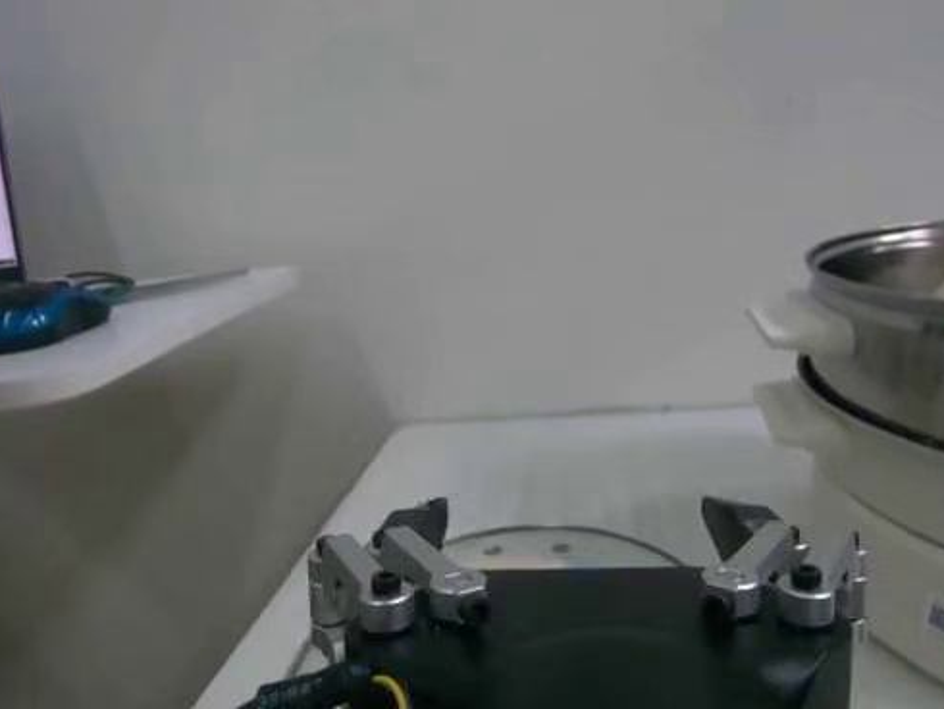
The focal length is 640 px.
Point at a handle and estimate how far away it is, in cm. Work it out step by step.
Position in the image: (800, 326)
Edges: (754, 322), (848, 322)
Apparent size = 848 - 754 = 94 px
Actual size ~ 5.2 cm
Depth = focal length * actual size / apparent size = 640 * 5.2 / 94 = 35.4 cm
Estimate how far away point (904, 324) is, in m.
0.304
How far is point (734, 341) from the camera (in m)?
0.709
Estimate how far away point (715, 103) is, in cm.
63.1
